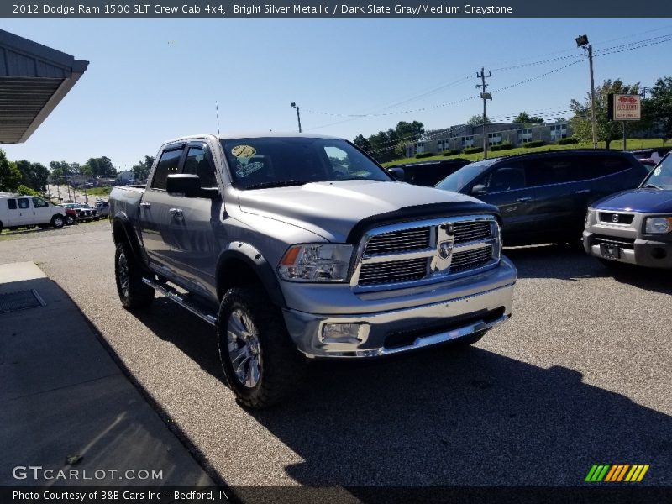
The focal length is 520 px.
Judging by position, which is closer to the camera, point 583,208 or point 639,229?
point 639,229

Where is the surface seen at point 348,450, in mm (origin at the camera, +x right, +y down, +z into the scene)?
(72, 1168, 3086)

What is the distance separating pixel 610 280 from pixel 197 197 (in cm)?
556

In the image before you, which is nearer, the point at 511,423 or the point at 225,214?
the point at 511,423

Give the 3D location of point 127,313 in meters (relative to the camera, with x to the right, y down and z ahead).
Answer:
(-2.65, 0.78, 6.65)

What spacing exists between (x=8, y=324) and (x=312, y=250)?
497 centimetres

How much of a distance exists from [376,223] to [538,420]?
5.27 feet

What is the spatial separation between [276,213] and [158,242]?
2298 millimetres

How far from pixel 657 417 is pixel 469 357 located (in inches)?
59.7

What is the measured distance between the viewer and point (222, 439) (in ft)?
10.7

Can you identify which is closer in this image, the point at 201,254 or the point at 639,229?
the point at 201,254

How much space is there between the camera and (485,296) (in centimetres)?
356

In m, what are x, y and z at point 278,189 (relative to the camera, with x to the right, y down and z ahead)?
(-0.44, -0.48, 4.05)

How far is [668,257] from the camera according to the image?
238 inches

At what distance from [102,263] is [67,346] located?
730 cm

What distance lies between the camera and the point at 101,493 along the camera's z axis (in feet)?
8.95

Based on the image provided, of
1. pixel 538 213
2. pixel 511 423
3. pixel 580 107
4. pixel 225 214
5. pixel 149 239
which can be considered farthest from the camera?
pixel 580 107

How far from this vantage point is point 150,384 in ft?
13.8

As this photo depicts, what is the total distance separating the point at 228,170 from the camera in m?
4.25

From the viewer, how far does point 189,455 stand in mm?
3064

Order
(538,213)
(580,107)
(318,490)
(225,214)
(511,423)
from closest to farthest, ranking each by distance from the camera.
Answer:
1. (318,490)
2. (511,423)
3. (225,214)
4. (538,213)
5. (580,107)

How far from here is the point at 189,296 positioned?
5.01 metres

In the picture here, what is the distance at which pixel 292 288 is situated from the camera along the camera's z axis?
314cm
